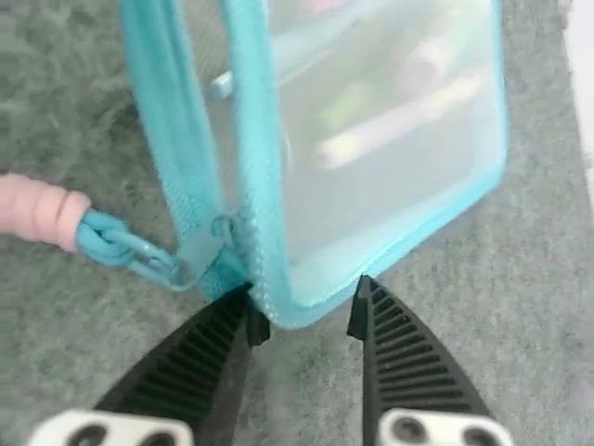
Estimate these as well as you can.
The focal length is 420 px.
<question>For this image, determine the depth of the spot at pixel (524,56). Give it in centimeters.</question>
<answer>About 32.6 centimeters.</answer>
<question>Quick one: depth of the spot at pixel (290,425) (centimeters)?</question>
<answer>Estimated at 17.4 centimeters.</answer>
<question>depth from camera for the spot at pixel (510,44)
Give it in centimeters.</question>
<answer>Approximately 31.5 centimeters.</answer>
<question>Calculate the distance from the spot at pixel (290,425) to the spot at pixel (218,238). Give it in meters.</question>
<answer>Approximately 0.099 meters.</answer>
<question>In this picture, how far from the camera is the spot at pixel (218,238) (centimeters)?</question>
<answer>I'd say 11.9 centimeters.</answer>
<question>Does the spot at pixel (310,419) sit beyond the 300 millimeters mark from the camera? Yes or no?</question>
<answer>no</answer>
